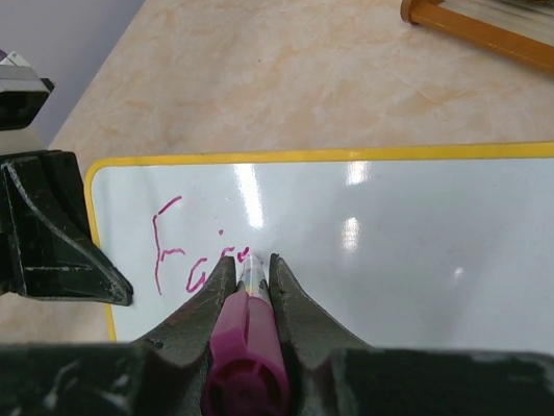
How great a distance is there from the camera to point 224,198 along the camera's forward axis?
0.226m

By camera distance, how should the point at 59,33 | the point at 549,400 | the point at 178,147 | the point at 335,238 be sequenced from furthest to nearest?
the point at 59,33, the point at 178,147, the point at 335,238, the point at 549,400

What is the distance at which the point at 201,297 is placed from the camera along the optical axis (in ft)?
0.339

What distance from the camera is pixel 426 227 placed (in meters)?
0.179

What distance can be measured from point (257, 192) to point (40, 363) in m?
0.182

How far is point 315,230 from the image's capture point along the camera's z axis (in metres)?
0.204

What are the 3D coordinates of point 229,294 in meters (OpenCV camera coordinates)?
(-0.012, 0.023, 0.107)

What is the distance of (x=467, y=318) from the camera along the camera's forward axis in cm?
17.8

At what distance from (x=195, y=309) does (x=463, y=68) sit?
39.1cm

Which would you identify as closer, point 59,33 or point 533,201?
point 533,201

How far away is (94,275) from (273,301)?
0.217 metres

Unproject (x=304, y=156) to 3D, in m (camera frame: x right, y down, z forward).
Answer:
(0.013, -0.025, 0.198)

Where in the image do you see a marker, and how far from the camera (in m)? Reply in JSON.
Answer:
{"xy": [244, 378], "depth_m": 0.067}

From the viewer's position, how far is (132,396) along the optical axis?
34mm

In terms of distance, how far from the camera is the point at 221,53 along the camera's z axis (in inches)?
22.23

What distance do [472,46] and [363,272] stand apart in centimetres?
31.4

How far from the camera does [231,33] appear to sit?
0.573 meters

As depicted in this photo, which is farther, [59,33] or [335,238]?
[59,33]
